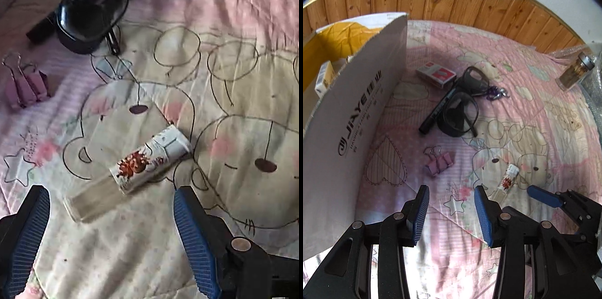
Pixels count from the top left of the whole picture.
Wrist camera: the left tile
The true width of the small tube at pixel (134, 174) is 2.0cm.
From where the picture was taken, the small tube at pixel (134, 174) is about 15.2cm away.
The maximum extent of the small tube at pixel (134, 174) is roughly 4.7cm.
